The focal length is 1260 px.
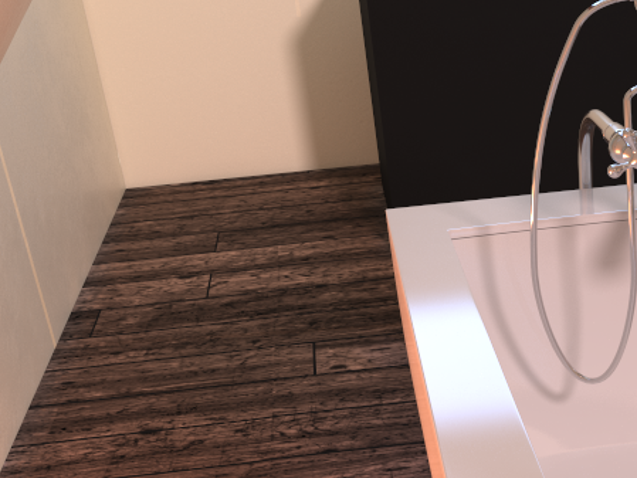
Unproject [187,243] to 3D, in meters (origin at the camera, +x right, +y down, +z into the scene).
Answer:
(-0.42, 0.02, 4.21)

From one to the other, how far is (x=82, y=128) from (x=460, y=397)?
3.15 meters

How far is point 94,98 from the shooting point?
4618 millimetres

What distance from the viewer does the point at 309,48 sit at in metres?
4.77

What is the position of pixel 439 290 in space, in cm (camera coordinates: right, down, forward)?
(16, 7, 169)

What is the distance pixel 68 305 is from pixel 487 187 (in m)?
1.27

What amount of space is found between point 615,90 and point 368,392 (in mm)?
1320

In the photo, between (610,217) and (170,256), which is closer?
(610,217)

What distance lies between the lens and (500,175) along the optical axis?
378 centimetres

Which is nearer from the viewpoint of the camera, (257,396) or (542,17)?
(257,396)

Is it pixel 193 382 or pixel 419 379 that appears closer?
pixel 419 379

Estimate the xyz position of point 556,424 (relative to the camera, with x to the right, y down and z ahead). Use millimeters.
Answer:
(380, 295, 1971)

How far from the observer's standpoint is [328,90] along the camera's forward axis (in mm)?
4823

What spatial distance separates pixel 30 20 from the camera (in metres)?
3.85

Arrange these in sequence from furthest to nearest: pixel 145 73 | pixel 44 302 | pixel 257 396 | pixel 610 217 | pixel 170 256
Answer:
pixel 145 73 → pixel 170 256 → pixel 44 302 → pixel 257 396 → pixel 610 217

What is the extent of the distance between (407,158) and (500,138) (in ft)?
0.92

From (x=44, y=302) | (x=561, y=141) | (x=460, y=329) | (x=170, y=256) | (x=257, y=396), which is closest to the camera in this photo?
(x=460, y=329)

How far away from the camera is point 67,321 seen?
3.65 metres

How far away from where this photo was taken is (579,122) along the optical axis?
147 inches

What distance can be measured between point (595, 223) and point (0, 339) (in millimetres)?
1575

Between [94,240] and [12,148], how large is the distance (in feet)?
2.82

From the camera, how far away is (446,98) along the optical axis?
3.70 metres

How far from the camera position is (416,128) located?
373 cm
